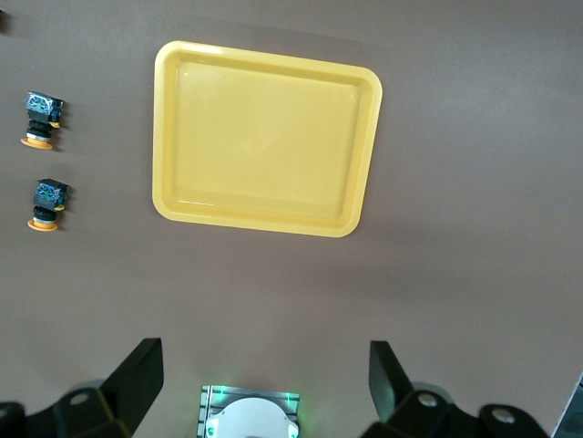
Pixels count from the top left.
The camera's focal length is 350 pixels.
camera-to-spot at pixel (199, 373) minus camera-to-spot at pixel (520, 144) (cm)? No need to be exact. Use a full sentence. The extra depth of the spot at pixel (199, 373) over the spot at pixel (520, 144) is 9 centimeters.
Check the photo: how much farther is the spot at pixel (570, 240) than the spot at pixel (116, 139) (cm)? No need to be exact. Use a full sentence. The distance from the camera to the spot at pixel (570, 240) exceeds that to the spot at pixel (116, 139) by 9 centimeters.
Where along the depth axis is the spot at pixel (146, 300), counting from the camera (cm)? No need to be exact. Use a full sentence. The distance between the lens and the spot at pixel (146, 300) is 63 centimeters.
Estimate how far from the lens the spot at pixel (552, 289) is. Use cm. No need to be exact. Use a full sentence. Relative to the camera, the spot at pixel (552, 289) sits at a depth of 66 centimeters.
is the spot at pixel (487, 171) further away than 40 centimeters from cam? yes
